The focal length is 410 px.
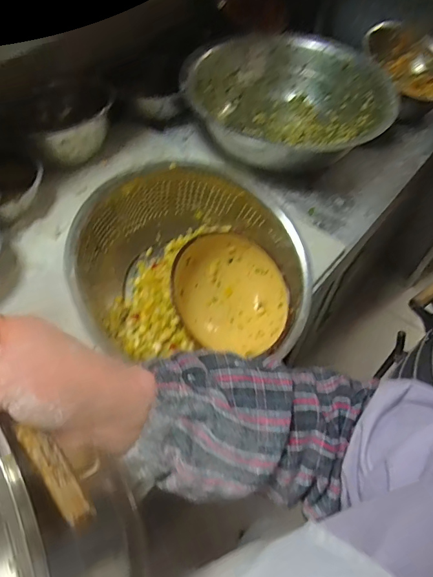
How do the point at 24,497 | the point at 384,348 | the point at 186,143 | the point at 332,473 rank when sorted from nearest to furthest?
1. the point at 24,497
2. the point at 332,473
3. the point at 186,143
4. the point at 384,348

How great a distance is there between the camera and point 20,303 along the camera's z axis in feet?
2.337

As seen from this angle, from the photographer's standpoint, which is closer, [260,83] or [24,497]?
[24,497]

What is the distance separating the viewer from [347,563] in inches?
7.38

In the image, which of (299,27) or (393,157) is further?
(299,27)

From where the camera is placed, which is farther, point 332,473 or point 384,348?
point 384,348

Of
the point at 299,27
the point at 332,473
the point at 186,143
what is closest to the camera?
the point at 332,473

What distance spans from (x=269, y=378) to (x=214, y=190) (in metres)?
0.458

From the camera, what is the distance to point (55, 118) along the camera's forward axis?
962mm

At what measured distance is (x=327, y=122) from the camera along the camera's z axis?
1.063 m

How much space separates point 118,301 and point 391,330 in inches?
56.47

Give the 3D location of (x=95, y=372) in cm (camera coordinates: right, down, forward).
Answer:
(-6.8, 4.7, 23.4)

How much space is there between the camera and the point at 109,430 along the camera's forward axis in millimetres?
243

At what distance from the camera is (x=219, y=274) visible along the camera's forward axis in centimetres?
62.6

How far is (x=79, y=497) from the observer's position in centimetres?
25.1

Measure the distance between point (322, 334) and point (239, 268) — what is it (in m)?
1.189

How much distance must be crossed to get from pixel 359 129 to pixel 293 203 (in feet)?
0.914

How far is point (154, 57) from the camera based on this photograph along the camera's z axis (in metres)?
1.050

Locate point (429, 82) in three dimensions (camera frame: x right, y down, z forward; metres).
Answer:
(0.549, -0.531, 1.069)

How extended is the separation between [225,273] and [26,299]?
0.356 meters

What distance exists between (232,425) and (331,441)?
0.078 meters

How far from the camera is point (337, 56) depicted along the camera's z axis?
1.017 m

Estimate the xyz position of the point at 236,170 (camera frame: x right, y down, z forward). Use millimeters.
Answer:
(44, -262, 920)
